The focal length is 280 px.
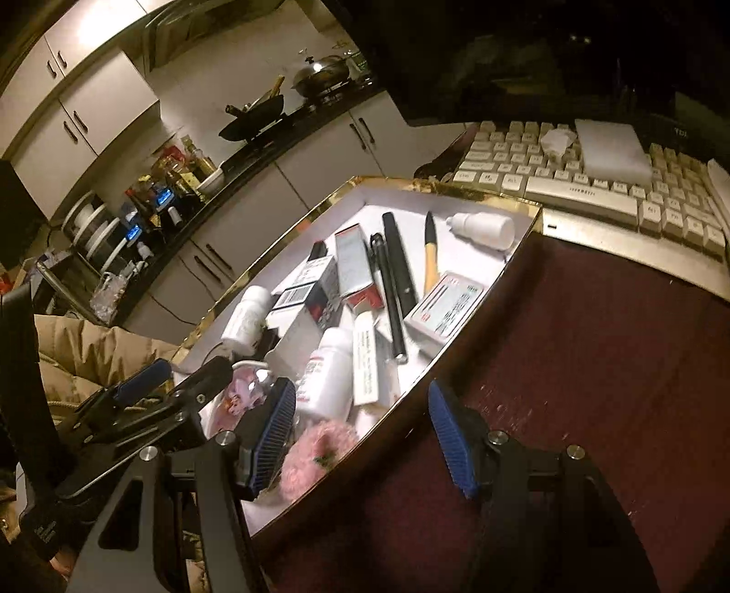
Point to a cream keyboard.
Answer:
(593,192)

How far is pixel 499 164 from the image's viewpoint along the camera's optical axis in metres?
0.220

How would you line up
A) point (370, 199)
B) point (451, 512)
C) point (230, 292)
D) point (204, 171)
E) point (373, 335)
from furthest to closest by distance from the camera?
point (204, 171), point (370, 199), point (230, 292), point (373, 335), point (451, 512)

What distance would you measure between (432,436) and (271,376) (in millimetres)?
115

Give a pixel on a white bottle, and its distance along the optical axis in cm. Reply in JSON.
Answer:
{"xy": [326, 374], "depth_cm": 16.3}

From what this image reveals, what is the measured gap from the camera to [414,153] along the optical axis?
3.900 ft

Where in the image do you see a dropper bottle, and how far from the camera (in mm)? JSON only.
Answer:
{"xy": [484, 231], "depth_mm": 194}

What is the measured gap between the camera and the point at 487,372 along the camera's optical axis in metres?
0.154

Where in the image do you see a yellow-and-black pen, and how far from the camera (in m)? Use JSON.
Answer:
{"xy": [429, 260], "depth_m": 0.219}

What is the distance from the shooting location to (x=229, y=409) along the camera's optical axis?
0.178 m

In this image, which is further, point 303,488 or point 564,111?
point 564,111

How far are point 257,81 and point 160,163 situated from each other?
66.8cm

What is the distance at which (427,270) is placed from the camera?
21.4 cm

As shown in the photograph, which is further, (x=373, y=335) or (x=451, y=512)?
(x=373, y=335)

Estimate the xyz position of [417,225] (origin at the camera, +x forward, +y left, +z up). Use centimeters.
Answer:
(26.5, -5.4, 8.2)

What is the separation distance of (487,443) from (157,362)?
219 millimetres

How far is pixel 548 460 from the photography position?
0.063 metres

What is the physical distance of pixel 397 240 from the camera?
0.243 meters

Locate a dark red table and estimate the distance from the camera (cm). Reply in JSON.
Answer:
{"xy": [593, 365], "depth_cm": 12.1}

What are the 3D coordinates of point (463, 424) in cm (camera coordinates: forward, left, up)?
(8.3, -3.3, -3.8)

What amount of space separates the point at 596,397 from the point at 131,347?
0.547 m

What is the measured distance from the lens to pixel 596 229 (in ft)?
0.515
